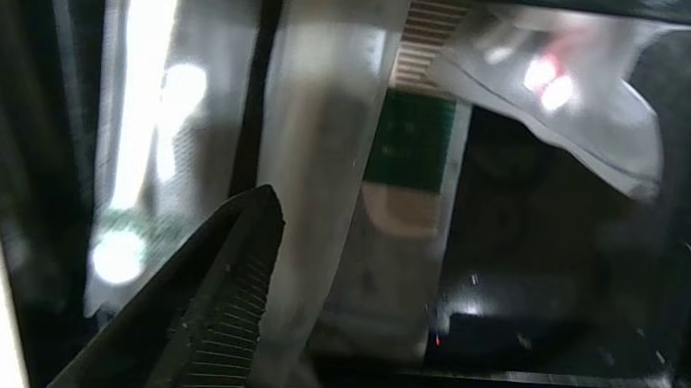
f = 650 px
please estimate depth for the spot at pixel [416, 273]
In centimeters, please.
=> 20.2 centimeters
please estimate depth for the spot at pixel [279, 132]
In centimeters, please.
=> 17.8 centimeters
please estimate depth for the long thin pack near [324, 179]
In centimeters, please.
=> 17.9 centimeters
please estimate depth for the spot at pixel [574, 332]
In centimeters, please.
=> 20.4 centimeters
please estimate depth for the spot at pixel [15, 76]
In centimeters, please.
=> 17.8 centimeters
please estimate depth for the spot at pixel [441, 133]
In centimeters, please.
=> 18.5 centimeters
